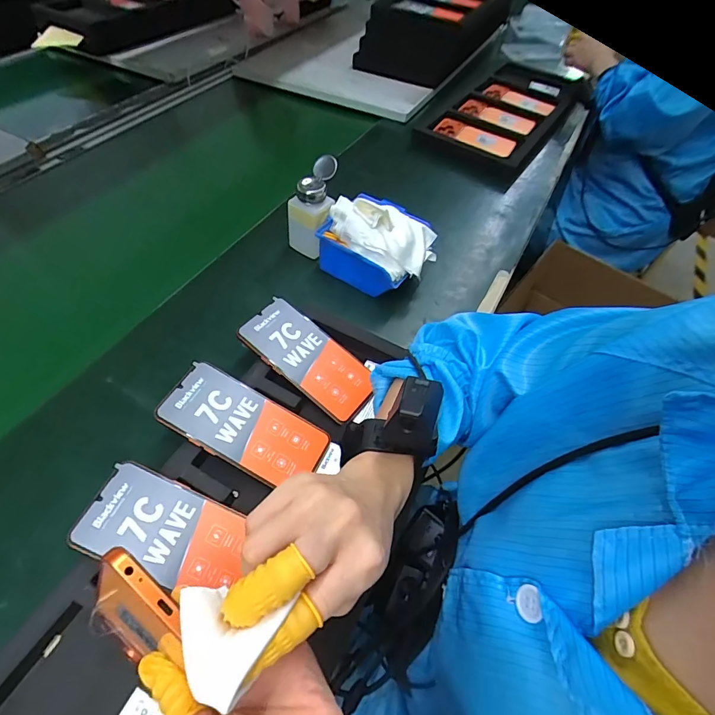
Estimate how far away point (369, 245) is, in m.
0.530
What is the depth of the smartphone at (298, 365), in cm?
47.4
